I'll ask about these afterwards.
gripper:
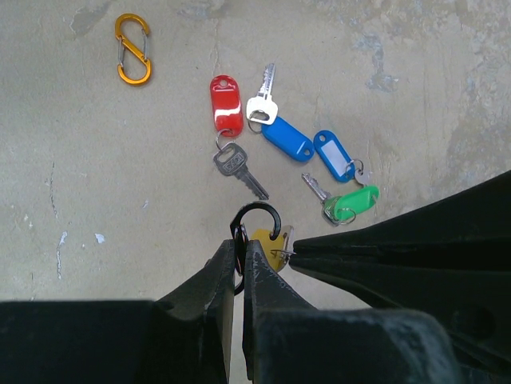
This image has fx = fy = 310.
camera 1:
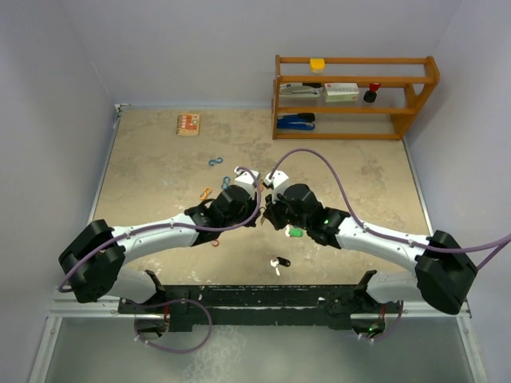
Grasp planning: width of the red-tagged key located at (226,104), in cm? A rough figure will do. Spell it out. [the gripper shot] two centimetres
